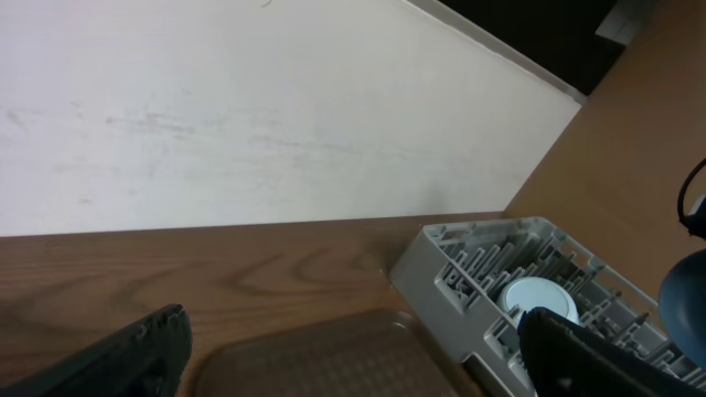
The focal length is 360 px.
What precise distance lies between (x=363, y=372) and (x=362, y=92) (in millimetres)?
371

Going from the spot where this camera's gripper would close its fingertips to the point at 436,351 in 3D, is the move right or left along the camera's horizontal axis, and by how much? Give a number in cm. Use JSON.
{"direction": "right", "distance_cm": 11.0}

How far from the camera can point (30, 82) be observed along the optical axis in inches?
12.26

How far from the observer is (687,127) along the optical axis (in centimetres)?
78.0

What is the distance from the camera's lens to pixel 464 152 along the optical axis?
2.526 ft

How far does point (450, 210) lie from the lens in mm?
883

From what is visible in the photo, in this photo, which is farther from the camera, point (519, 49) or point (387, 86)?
point (519, 49)

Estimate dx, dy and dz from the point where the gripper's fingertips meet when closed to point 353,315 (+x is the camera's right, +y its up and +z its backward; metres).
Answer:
(-0.002, -0.122, -0.379)

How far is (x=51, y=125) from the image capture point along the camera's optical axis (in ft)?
1.106

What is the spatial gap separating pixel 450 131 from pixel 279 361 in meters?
0.513

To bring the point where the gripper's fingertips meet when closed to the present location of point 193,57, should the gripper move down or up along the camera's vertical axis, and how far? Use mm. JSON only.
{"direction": "up", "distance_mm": 181}

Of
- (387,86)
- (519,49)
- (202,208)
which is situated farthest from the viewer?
(519,49)

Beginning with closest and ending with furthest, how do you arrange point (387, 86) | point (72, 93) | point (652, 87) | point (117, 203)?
point (72, 93) → point (117, 203) → point (387, 86) → point (652, 87)

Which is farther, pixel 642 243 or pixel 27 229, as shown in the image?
pixel 642 243

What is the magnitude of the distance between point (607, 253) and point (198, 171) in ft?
3.145

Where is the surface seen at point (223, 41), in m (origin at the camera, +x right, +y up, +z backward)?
(-0.141, 0.168, -0.380)

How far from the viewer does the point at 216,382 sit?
1.081 feet

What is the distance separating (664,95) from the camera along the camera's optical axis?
81.1 centimetres

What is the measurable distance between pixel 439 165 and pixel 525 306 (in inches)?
13.14

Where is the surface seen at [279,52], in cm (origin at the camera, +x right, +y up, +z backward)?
(-9.0, 17.2, -42.1)

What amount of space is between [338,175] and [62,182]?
1.173 ft

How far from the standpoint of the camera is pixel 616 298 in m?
0.713

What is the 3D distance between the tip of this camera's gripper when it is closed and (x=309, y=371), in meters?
0.325

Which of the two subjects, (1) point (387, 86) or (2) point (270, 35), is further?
(1) point (387, 86)

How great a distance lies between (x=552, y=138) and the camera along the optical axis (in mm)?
973

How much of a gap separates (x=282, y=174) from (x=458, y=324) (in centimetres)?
32.3

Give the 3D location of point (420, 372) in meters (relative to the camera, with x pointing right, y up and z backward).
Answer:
(0.080, -0.215, -0.441)
